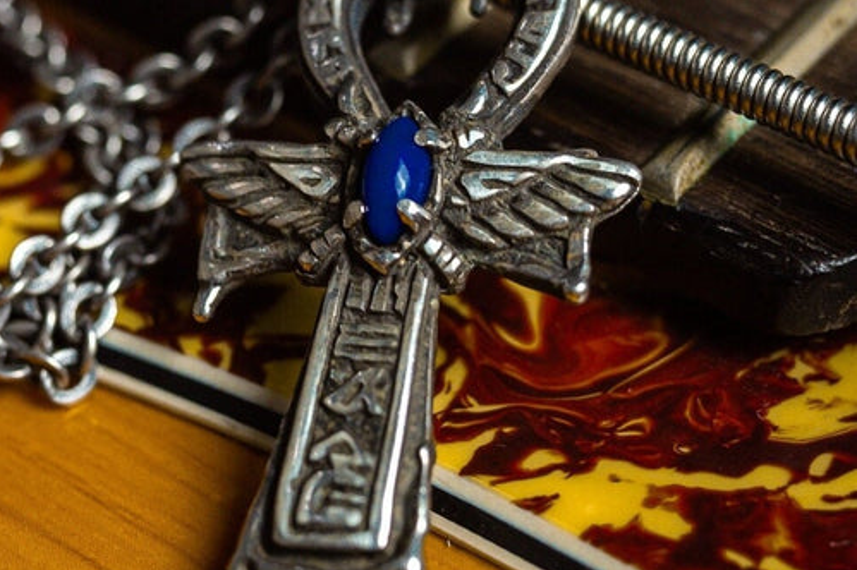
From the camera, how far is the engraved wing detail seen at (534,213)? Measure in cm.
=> 14.2 cm
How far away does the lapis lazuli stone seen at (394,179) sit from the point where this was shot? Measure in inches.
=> 5.6 in
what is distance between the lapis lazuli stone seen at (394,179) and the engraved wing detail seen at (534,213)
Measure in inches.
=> 0.3 in
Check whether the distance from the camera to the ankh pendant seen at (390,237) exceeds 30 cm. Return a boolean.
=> False
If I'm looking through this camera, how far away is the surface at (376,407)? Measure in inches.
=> 5.5 in
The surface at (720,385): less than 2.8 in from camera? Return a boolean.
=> False
